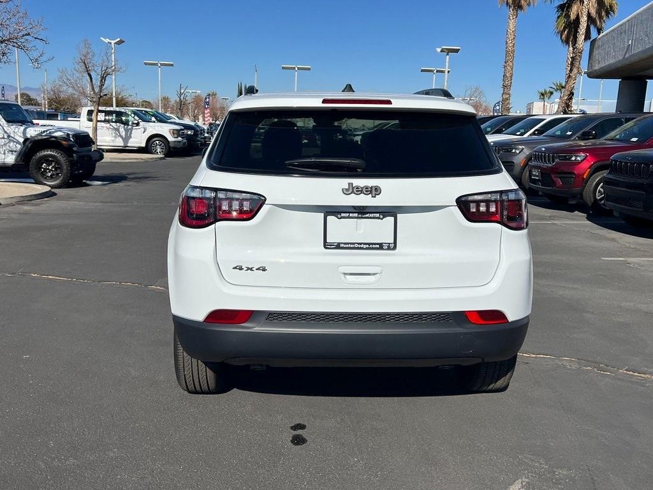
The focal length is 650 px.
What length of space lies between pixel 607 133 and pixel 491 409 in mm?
12052

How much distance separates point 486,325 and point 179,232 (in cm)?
160

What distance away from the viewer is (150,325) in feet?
16.8

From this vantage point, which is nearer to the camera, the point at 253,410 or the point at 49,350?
the point at 253,410

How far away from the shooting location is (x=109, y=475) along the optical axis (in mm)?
2980

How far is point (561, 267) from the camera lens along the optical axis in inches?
298

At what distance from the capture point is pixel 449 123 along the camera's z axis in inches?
135

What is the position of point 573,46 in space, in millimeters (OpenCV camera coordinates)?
(12560, -10064, 33219)

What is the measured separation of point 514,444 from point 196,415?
1699 mm

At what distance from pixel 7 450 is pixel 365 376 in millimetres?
2081

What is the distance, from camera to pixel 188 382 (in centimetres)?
375

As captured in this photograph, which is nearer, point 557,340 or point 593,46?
point 557,340

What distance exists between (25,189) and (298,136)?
38.2 feet

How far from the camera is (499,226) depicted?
324 cm

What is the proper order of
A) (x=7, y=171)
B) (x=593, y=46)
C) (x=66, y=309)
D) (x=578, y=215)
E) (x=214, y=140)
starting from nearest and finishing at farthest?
(x=214, y=140) < (x=66, y=309) < (x=578, y=215) < (x=7, y=171) < (x=593, y=46)

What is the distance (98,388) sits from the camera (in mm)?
3924

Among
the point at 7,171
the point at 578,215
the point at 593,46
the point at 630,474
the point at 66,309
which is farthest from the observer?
the point at 593,46

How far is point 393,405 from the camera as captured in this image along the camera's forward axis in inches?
149

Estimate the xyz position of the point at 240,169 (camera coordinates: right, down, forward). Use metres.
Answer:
(-0.42, -0.37, 3.20)

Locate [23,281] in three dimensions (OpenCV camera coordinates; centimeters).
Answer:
(-299, 36, 645)

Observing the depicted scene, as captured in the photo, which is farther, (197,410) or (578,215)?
(578,215)

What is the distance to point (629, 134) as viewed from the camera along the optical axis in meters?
12.1

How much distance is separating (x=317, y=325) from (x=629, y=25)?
24.5 metres
